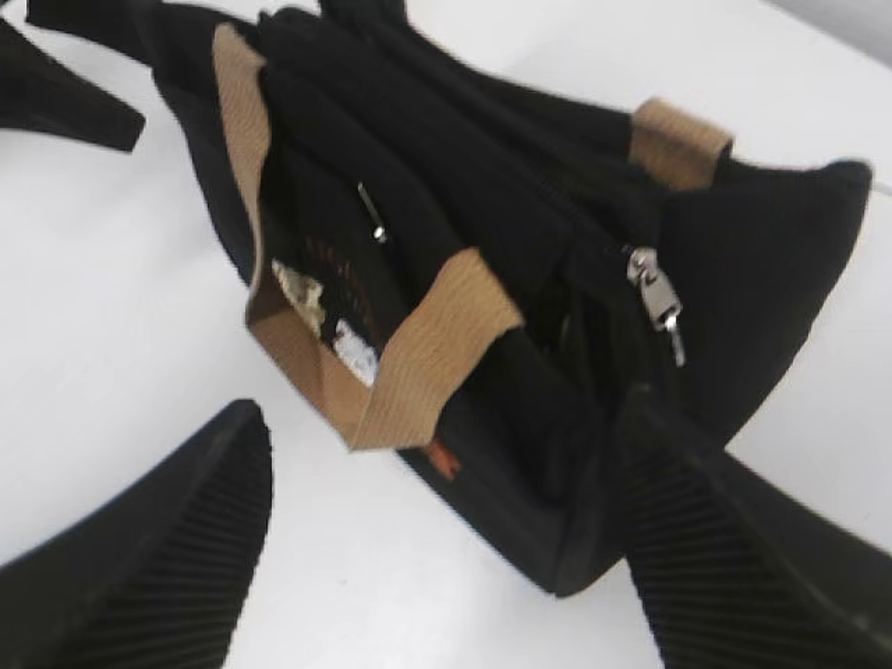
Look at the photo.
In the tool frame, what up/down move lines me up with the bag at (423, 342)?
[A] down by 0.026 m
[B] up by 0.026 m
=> A
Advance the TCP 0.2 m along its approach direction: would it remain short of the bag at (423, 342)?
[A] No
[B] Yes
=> A
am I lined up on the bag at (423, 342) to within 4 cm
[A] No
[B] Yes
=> B
